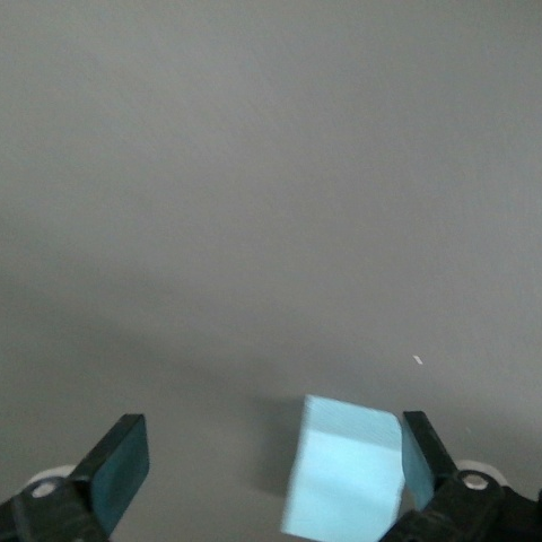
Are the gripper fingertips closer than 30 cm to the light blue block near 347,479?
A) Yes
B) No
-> A)
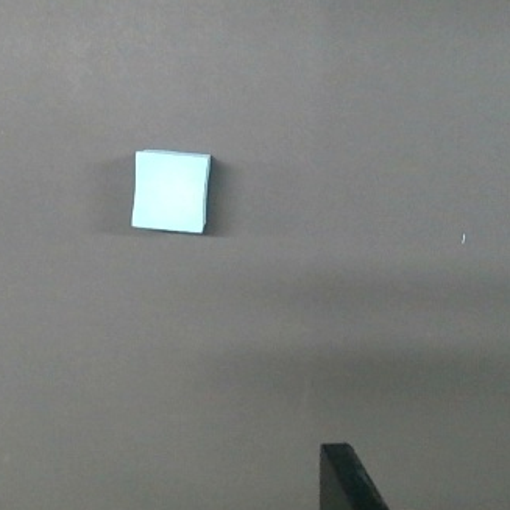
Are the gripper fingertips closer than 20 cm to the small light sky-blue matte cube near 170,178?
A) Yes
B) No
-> B)
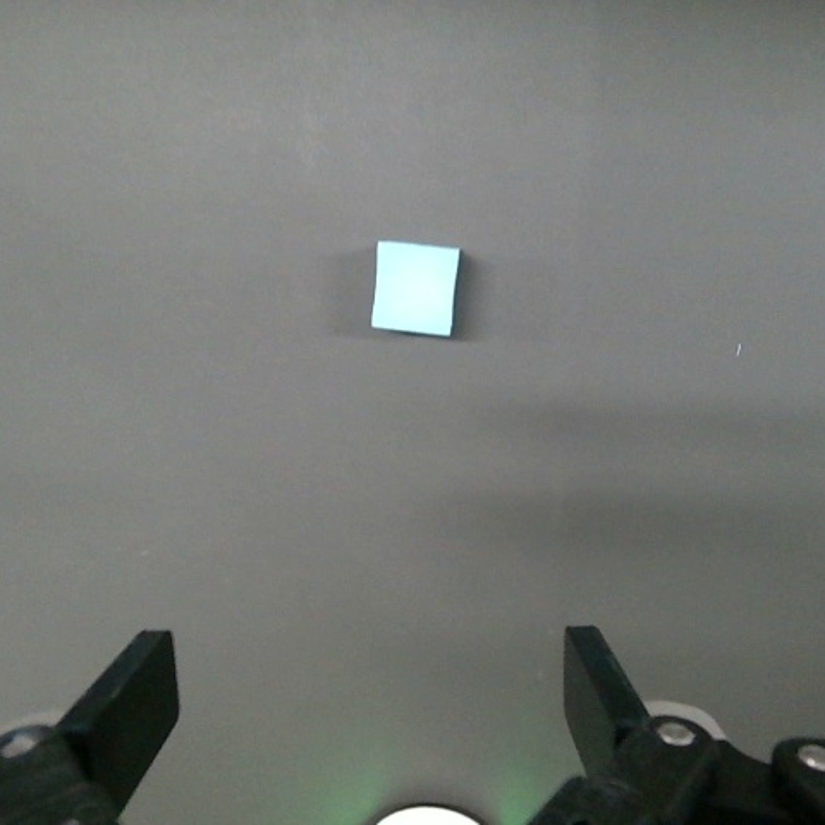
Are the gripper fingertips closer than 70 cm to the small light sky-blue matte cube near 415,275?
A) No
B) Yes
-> B)
